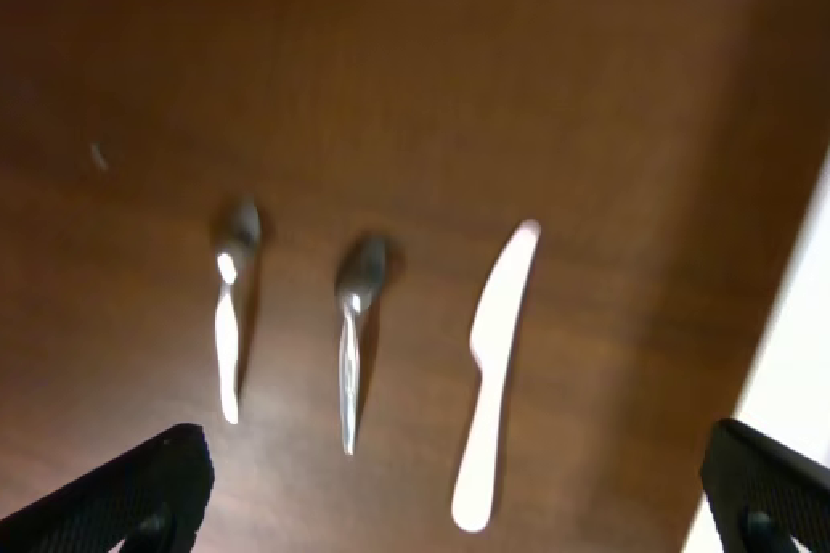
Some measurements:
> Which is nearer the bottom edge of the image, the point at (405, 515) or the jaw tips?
the point at (405, 515)
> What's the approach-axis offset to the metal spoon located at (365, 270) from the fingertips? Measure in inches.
7.5 in
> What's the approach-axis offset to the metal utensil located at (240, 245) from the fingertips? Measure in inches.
8.3 in
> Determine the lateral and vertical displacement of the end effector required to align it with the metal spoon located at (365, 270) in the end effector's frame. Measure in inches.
2.1 in to the left / 2.3 in down
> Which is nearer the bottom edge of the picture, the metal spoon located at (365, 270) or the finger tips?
the finger tips
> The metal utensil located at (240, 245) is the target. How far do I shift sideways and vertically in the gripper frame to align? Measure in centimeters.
13.1 cm to the left / 5.3 cm down
